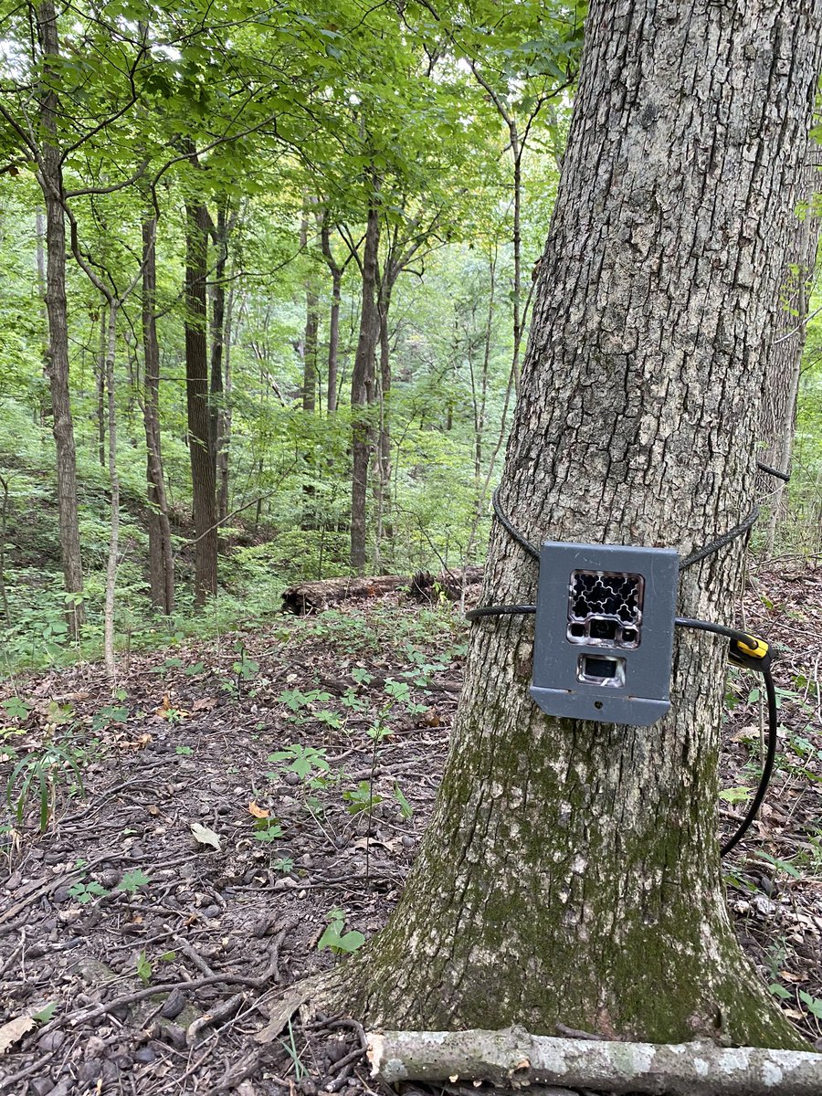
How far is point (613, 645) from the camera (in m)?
1.168
